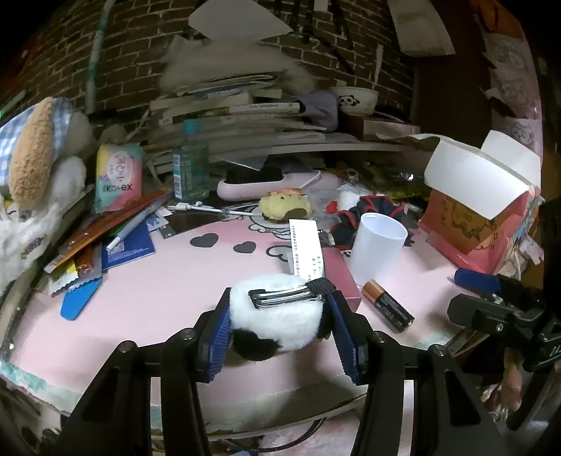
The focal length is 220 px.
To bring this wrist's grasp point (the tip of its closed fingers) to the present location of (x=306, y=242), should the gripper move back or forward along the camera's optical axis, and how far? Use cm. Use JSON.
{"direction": "forward", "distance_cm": 4.5}

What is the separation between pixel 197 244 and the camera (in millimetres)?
200

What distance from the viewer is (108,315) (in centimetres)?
11.2

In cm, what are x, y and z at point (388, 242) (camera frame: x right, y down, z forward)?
(7.7, 0.2, 14.0)

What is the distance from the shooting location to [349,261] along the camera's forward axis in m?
0.174

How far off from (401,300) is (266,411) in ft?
0.440

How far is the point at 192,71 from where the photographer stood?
1.019ft

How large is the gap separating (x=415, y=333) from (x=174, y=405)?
157 millimetres

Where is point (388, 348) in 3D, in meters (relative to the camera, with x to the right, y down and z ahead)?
(0.041, 0.042, 0.067)

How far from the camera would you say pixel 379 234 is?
0.151 meters

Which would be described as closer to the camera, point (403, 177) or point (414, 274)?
point (414, 274)

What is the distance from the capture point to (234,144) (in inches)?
11.62

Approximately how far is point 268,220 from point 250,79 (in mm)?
257

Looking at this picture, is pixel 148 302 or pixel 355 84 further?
pixel 355 84

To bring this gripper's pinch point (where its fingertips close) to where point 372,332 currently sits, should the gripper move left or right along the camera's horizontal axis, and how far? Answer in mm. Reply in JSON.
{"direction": "right", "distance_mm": 39}

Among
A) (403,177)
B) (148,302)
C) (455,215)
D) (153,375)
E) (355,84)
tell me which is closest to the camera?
(153,375)

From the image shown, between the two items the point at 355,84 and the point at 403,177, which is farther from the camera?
the point at 355,84

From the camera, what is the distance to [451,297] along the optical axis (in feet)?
0.512

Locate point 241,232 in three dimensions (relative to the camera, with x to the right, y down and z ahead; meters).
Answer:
(-0.041, -0.008, 0.226)

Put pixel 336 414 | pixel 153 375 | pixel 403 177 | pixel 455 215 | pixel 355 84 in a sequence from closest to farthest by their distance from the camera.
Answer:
pixel 153 375
pixel 336 414
pixel 455 215
pixel 403 177
pixel 355 84

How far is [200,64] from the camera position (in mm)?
312

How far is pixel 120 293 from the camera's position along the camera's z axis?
13.2cm

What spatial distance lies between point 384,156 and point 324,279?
0.443 metres

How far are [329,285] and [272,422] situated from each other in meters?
0.079

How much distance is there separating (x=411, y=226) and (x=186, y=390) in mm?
328

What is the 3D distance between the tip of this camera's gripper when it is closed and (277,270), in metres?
0.048

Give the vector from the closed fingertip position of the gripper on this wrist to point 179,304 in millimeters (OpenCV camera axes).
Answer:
(-71, 12, 6)
